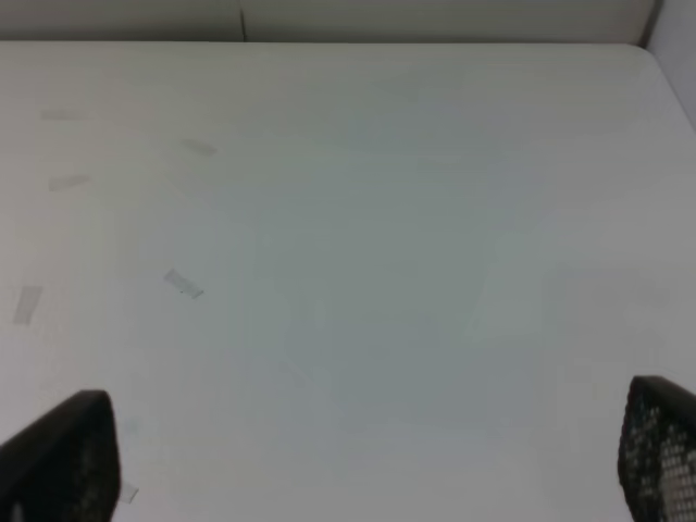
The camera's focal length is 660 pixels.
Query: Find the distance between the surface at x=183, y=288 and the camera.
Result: around 46.0 cm
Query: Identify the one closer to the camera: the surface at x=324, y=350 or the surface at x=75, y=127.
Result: the surface at x=324, y=350
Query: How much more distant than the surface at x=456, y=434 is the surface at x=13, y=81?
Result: around 21.2 cm
